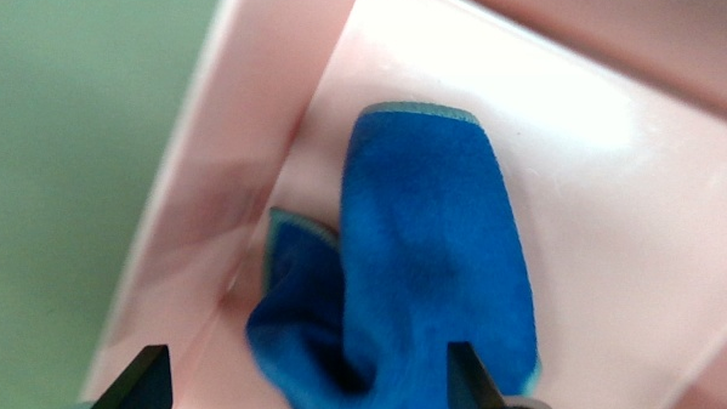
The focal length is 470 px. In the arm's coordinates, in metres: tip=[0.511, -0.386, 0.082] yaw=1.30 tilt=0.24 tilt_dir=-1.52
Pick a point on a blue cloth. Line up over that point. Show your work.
Blue cloth: at (358, 316)
Going straight down, the gripper lands at: (345, 281)
Offset right in the picture ≈ 0.012 m
Offset up in the picture ≈ -0.002 m
Picture right, in the arm's axes = (cos(yaw), sin(yaw)) = (cos(1.30), sin(1.30)) = (0.267, 0.964)
Picture up, in the arm's axes = (-sin(yaw), cos(yaw)) = (-0.964, 0.267)
Move = offset right * picture right + offset up * picture up = 0.012 * (0.267, 0.964) + (-0.002) * (-0.964, 0.267) = (0.005, 0.011) m
Goal = tip + move = (0.511, -0.386) + (0.005, 0.011) = (0.516, -0.375) m
Length of the move = sqrt(0.005^2 + 0.011^2) = 0.012 m
Lined up before moving (within 0.02 m)? 0.012 < 0.02, so yes
